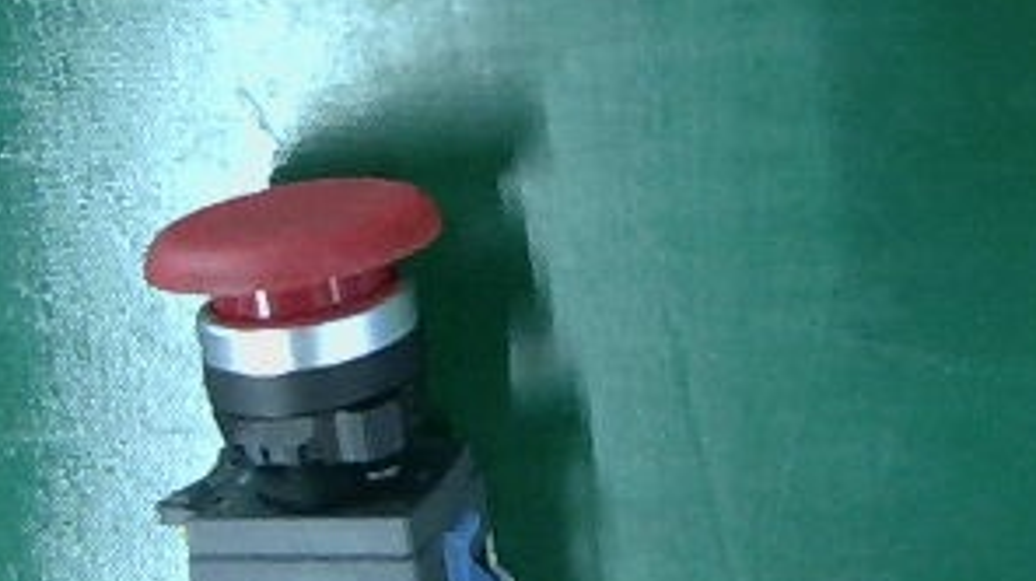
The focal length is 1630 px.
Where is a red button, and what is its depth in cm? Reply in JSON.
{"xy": [288, 250], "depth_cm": 21.1}
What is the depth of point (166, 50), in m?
0.24
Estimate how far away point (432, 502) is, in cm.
21.4
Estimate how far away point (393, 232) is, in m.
0.22
